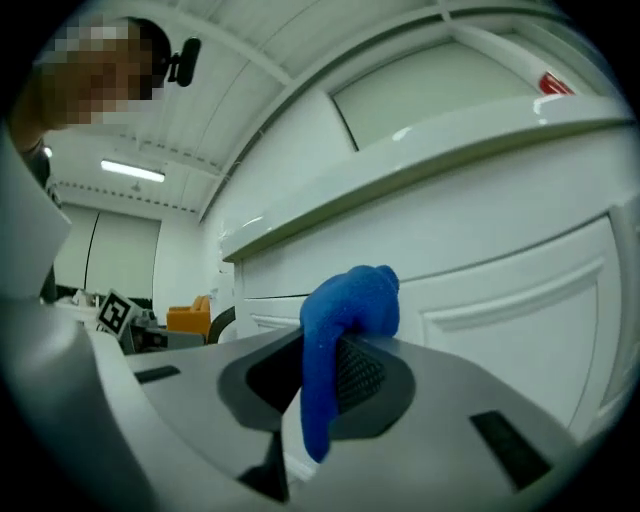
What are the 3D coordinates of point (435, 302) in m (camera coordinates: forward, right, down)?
(0.113, 0.103, 0.046)

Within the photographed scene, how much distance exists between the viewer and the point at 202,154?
1915 millimetres

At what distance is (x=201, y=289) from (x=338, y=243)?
3815 millimetres

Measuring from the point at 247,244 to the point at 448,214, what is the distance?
28.6 centimetres

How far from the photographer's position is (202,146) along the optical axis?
1.777 metres

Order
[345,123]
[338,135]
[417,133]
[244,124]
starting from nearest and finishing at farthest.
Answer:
[417,133] < [338,135] < [345,123] < [244,124]

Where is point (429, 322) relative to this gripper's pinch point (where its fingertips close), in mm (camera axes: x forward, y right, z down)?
(7, 106, 12)

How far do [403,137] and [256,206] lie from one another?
1529 millimetres

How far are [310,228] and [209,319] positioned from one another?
1699 mm

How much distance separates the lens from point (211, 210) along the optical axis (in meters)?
2.912

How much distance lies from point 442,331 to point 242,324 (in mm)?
359

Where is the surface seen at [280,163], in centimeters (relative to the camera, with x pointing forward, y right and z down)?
(127.3, -38.1, -83.0)

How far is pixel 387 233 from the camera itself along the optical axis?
14.8 centimetres

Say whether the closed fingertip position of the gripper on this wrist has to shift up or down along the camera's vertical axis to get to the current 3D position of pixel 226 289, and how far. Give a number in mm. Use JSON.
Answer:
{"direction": "down", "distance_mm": 222}

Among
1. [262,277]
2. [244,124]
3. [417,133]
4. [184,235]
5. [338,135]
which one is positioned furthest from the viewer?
[184,235]

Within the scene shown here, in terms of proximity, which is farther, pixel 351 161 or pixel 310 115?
pixel 310 115

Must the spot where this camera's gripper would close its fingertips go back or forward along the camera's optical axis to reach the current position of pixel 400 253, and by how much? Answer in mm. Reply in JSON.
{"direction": "forward", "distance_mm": 32}

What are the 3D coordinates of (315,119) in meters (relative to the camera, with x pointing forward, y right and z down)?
(1.071, -0.049, -1.162)

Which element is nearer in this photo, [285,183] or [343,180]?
[343,180]

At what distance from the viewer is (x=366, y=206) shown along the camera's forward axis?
0.165 metres

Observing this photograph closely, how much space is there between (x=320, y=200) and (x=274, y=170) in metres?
1.435

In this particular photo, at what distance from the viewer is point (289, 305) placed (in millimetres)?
218

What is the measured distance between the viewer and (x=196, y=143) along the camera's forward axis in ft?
5.528

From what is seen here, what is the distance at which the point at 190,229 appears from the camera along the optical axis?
10.292 feet

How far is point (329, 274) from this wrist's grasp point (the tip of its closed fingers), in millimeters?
83

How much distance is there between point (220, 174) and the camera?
225.0cm
